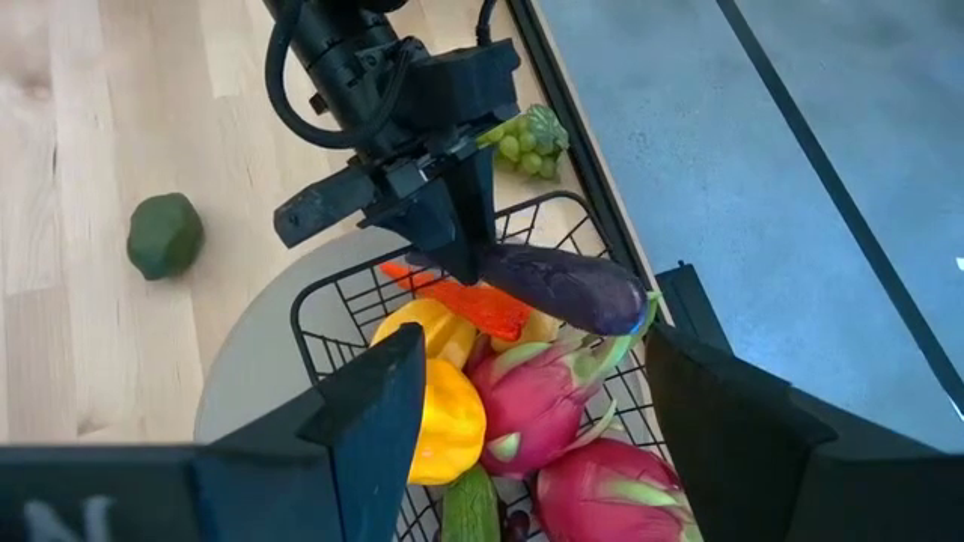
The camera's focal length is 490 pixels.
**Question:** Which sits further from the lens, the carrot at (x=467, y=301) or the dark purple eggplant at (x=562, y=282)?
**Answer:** carrot

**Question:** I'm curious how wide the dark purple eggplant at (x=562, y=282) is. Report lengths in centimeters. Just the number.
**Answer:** 3.4

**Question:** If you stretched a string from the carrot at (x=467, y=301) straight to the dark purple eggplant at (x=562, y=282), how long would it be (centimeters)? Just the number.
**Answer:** 14.1

